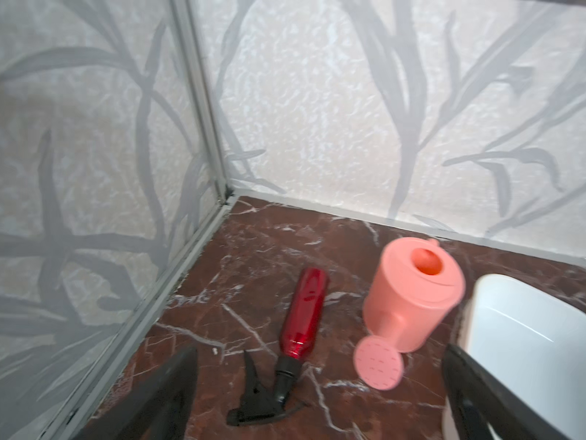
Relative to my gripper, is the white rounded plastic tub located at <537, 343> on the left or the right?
Right

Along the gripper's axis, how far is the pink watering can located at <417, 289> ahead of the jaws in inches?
5.8 inches

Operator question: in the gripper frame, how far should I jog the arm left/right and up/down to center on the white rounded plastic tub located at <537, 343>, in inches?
Right 12.5 inches, down 8.7 inches

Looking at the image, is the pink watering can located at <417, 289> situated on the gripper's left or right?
Right

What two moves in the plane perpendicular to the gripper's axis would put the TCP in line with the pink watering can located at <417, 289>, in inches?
Right 4.3 inches, down 3.8 inches

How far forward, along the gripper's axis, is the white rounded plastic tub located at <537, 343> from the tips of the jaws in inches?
7.0 inches

